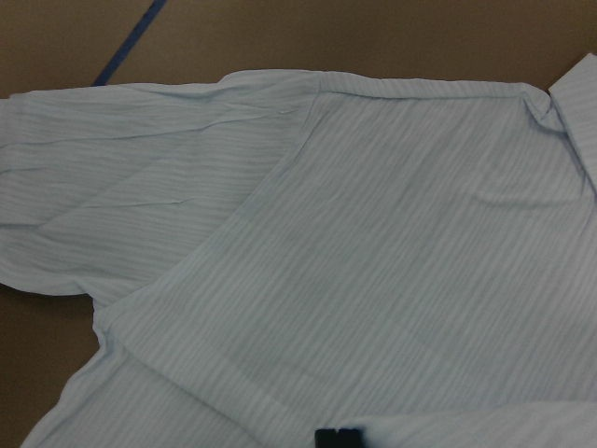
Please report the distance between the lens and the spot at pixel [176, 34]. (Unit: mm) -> Maybe 339 mm.
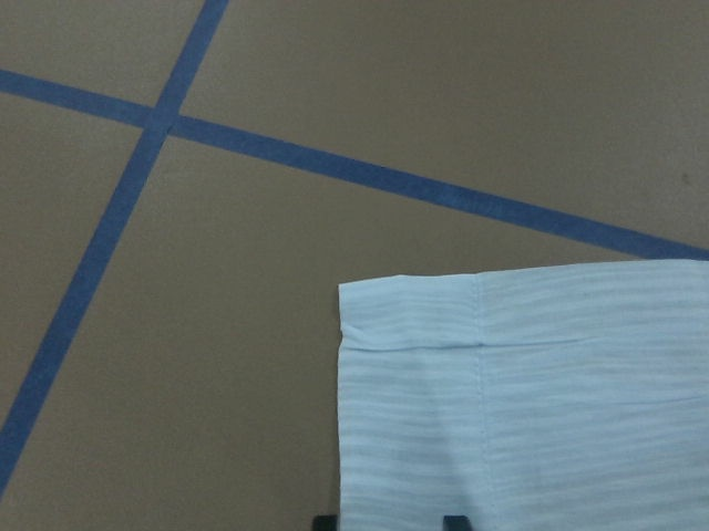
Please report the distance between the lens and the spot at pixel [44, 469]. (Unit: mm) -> Maybe 167 mm.
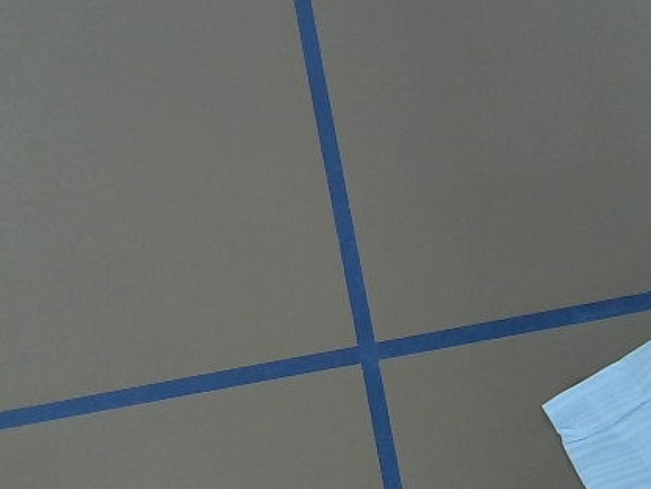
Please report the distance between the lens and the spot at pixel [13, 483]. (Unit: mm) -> Maybe 413 mm.
